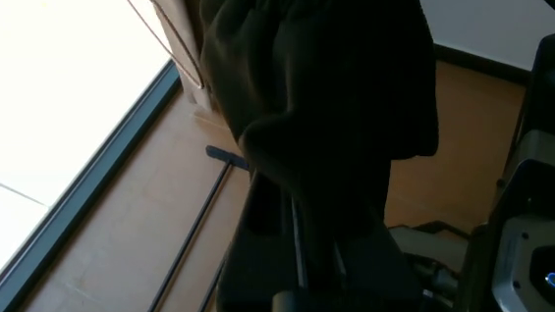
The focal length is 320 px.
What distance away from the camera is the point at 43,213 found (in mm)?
1186

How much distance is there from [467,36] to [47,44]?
1.557 metres

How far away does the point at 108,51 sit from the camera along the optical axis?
3.887 feet

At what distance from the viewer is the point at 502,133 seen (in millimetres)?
1265

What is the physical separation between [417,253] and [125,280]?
91.5 centimetres

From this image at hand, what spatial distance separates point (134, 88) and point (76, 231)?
23.97 inches

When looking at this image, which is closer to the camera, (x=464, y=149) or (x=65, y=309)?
(x=65, y=309)

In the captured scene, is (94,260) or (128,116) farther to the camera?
(128,116)

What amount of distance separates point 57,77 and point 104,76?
190mm

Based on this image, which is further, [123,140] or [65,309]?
[123,140]

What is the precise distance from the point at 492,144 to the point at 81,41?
1555 millimetres

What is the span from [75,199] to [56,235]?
135mm

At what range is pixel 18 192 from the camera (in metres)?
1.091

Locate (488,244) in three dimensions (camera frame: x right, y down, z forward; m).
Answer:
(0.270, 0.114, 0.409)

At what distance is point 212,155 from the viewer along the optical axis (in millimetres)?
1280

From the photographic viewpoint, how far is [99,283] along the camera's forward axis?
1.026 metres

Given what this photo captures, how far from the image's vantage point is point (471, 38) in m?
1.331

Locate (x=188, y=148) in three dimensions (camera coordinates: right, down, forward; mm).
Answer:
(-365, -30, 1297)

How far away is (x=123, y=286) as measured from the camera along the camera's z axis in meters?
1.031

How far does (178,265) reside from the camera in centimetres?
108.3

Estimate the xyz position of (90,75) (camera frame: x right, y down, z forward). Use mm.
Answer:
(-685, -297, 1156)
